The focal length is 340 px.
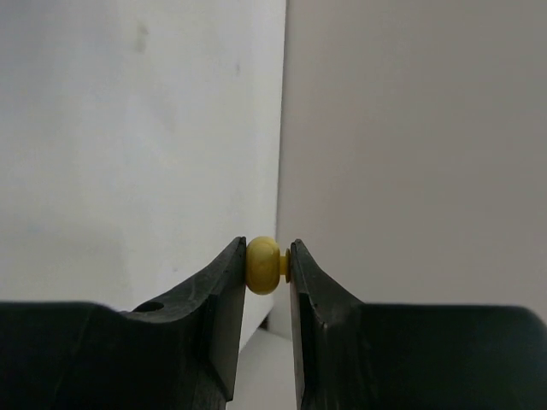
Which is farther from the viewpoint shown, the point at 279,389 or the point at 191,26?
the point at 279,389

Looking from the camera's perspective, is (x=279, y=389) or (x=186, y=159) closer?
(x=186, y=159)

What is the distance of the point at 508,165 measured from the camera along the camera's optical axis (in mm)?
468

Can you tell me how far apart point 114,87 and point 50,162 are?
0.275 feet

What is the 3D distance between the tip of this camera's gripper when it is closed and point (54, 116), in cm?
20.8

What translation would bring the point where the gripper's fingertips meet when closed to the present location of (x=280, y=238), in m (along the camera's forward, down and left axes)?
(0.554, 0.056, -0.005)

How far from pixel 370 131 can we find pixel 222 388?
1.652ft

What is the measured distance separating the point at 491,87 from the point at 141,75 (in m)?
0.437

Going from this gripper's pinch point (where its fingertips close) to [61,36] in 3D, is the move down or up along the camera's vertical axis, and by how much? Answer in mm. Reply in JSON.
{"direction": "up", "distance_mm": 140}

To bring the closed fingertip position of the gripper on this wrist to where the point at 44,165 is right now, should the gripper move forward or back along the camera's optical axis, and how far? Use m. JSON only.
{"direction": "forward", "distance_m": 0.099}

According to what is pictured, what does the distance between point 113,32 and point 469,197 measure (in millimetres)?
503

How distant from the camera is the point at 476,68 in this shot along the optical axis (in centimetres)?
44.8

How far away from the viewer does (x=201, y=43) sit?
1.223 ft

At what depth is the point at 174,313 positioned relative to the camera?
0.225ft

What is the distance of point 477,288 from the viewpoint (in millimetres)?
547

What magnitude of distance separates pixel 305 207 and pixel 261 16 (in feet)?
1.097

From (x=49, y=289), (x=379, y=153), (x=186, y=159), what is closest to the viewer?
(x=49, y=289)

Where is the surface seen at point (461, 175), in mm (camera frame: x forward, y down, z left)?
(501, -41, -272)

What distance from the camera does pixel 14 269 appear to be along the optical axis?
245mm

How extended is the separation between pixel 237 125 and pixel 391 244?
0.336 metres

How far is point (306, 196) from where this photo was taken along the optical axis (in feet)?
2.099

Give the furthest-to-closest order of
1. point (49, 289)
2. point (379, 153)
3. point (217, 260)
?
point (379, 153)
point (49, 289)
point (217, 260)

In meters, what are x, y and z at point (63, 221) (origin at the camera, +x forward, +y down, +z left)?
(0.271, 0.016, 0.177)

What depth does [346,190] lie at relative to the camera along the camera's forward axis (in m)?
0.596

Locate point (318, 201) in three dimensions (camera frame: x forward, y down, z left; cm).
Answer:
(63.0, -0.3, -7.0)

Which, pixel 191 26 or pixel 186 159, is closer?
pixel 191 26

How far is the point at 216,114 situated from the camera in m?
0.428
